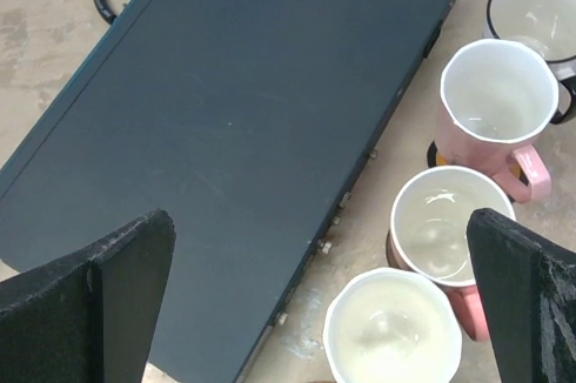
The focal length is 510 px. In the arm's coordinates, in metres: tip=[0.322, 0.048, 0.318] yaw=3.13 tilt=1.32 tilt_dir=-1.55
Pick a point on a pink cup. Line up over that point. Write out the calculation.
Pink cup: pixel (497, 80)
Going straight down, the gripper lands at: (364, 312)
Error right in the image ≈ 0.107 m
Error up in the image ≈ 0.170 m
Image right, in the arm's axes = (cos(yaw), sin(yaw)) = (cos(3.13), sin(3.13)) = (-1.000, 0.012)
Image up, in the arm's axes = (-sin(yaw), cos(yaw)) = (-0.012, -1.000)
Move = error right × image right + error up × image up = 0.107 × (-1.000, 0.012) + 0.170 × (-0.012, -1.000) = (-0.109, -0.169) m
New position = tip + move = (0.322, 0.048) + (-0.109, -0.169) = (0.213, -0.121) m
Length of the move = √((-0.109)² + (-0.169)²) = 0.201 m
Already lined up (within 0.02 m)? 0.201 ≥ 0.02, so no
